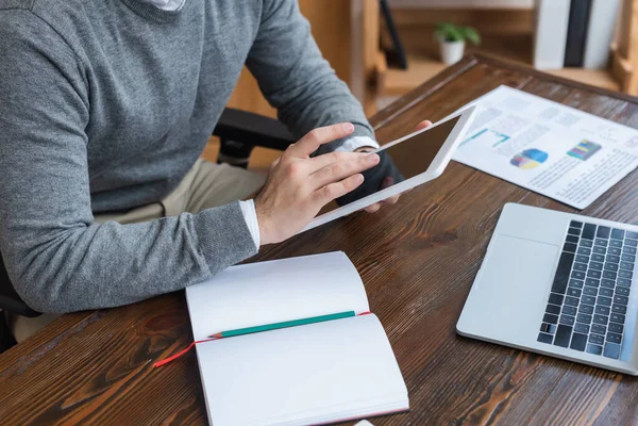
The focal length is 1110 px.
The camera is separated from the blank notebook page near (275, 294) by 128 cm.
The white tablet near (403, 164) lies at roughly 139 cm from the camera.
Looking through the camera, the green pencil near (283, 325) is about 125 cm away.
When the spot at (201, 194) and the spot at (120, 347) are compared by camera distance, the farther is the spot at (201, 194).
